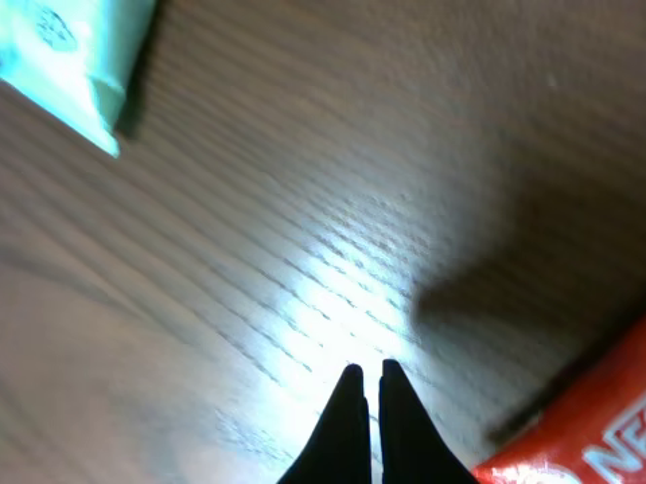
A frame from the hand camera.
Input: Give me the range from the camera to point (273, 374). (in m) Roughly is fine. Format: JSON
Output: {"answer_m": 0.13}
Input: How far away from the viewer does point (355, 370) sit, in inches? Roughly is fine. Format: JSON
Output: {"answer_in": 3}
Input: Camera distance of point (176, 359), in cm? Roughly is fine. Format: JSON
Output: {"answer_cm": 15}
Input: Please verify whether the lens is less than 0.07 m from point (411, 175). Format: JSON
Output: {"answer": false}
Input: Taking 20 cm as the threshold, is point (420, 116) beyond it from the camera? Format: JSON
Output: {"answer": false}
